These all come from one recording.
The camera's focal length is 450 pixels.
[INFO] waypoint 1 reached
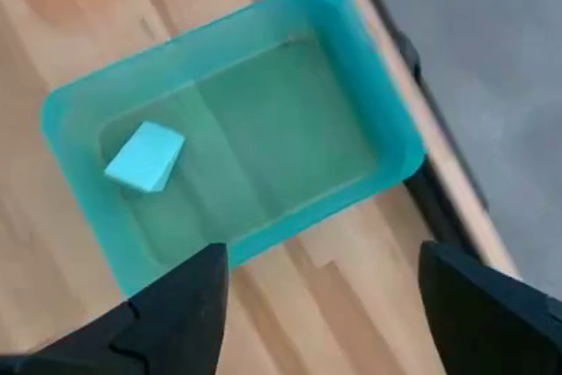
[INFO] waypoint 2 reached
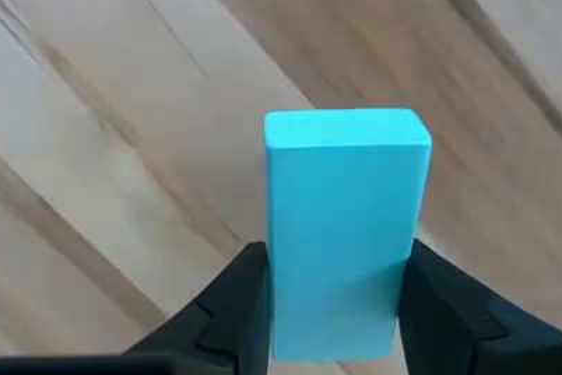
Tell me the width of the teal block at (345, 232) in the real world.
2.9 centimeters
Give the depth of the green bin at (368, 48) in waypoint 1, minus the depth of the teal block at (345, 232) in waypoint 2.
18.1 centimeters
